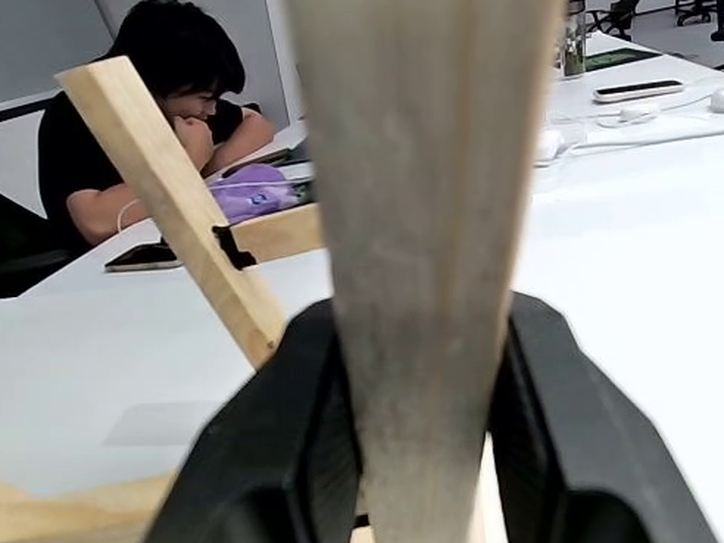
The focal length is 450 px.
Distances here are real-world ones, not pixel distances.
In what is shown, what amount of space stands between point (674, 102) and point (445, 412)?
35.55 inches

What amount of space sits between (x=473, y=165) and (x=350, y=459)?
0.05 meters

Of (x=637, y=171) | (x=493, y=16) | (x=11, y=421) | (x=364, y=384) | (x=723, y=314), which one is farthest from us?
(x=637, y=171)

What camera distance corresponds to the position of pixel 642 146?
60.0cm

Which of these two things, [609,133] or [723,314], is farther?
[609,133]

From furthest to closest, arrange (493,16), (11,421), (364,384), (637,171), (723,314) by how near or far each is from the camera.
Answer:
(637,171), (11,421), (723,314), (364,384), (493,16)

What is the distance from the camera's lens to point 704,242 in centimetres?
36.3

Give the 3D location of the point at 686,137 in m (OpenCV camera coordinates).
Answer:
(0.451, -0.187, 0.584)

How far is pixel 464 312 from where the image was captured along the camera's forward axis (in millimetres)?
59

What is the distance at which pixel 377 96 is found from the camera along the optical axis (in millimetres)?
49

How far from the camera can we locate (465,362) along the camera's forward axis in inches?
2.47

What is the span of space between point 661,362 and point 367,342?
0.28m

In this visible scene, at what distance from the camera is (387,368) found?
6.4cm

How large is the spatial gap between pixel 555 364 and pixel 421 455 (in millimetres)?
28

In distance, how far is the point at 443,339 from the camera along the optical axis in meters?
0.06

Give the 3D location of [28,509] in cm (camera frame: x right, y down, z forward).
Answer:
(-11.0, 8.0, 15.8)

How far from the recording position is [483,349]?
6.2 cm

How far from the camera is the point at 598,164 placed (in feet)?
1.92

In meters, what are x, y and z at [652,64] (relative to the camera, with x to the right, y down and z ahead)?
(0.707, -0.507, 1.036)

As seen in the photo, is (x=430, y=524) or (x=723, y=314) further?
(x=723, y=314)

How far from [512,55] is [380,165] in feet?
0.06

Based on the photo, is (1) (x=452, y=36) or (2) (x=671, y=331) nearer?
(1) (x=452, y=36)

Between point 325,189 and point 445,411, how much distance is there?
1.51 inches
